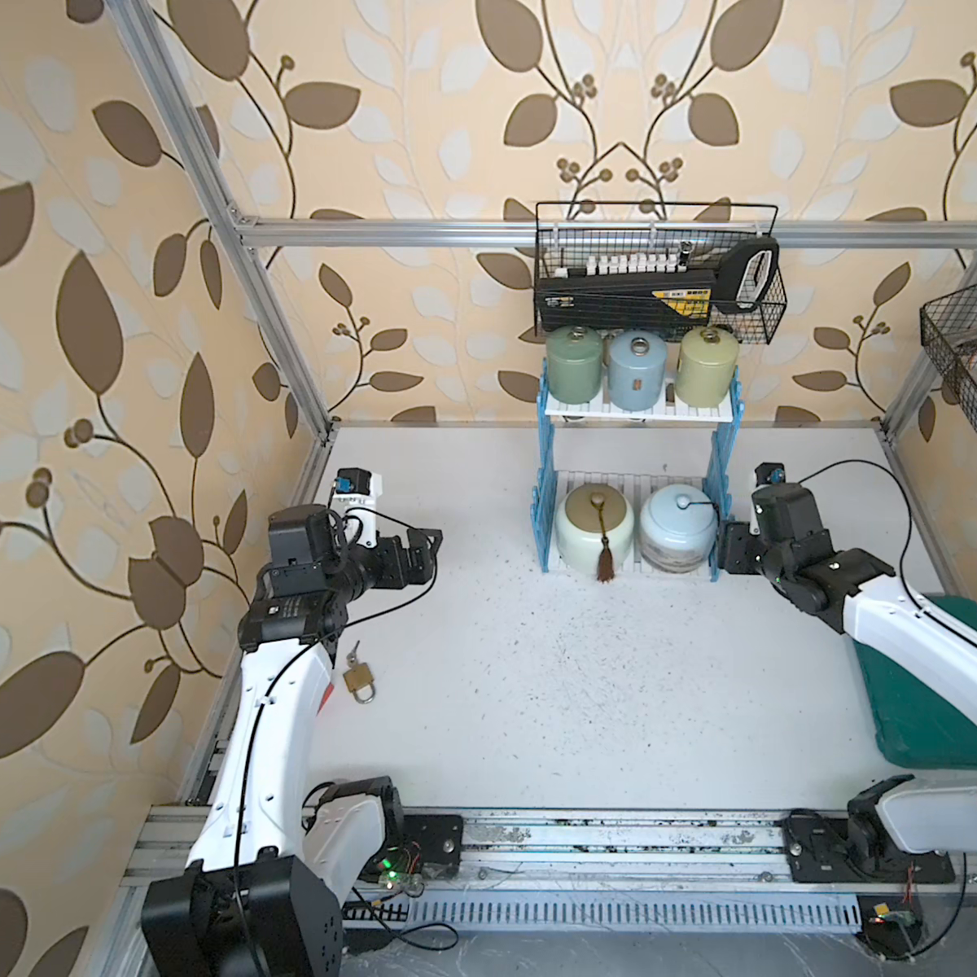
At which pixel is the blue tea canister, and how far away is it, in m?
(637, 365), 0.810 m
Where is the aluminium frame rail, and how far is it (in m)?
(236, 236), 0.932 m
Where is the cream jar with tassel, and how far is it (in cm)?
(594, 521), 92.8 cm
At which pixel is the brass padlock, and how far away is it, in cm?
(359, 678), 89.3 cm
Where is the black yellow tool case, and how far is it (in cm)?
(696, 298), 83.5 cm
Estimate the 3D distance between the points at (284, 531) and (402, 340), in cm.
61.4
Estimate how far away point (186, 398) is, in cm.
84.3
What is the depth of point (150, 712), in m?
0.772
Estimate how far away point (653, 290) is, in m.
0.827
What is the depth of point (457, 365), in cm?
115.3
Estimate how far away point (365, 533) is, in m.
0.695
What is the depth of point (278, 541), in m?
0.581
